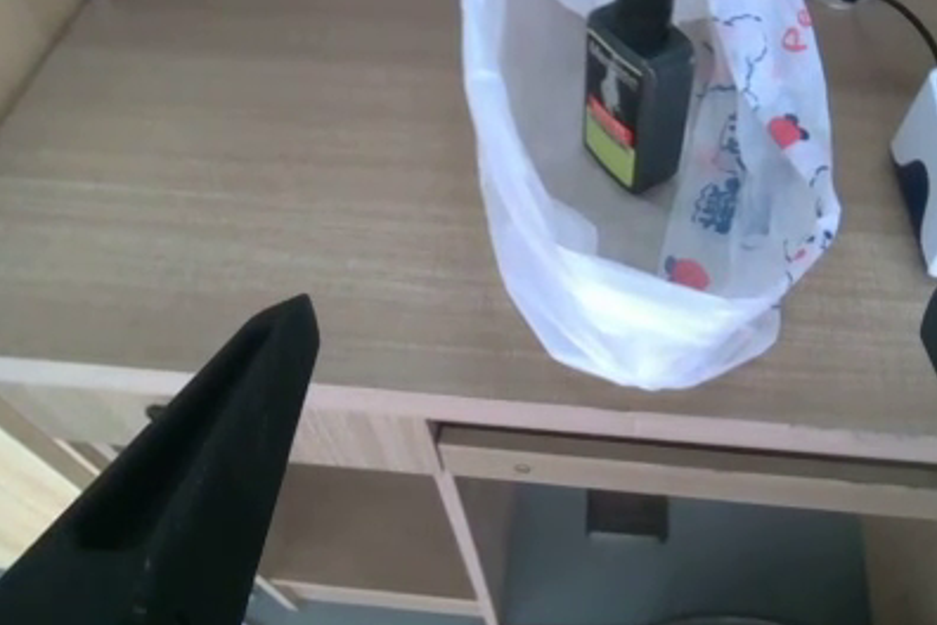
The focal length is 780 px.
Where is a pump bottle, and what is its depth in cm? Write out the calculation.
Location: (632, 91)
Edge pixels: (584, 72), (691, 75)
Span in the image = sqrt((691 - 584)^2 + (75 - 72)^2) = 107 px
Real span ≈ 6.3 cm
Distance = focal length * real span / span in the image = 780 * 6.3 / 107 = 45.9 cm
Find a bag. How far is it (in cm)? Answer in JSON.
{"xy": [521, 221], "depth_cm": 35.8}
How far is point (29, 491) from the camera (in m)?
0.720
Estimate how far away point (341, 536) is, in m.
0.972
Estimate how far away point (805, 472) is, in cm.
48.9
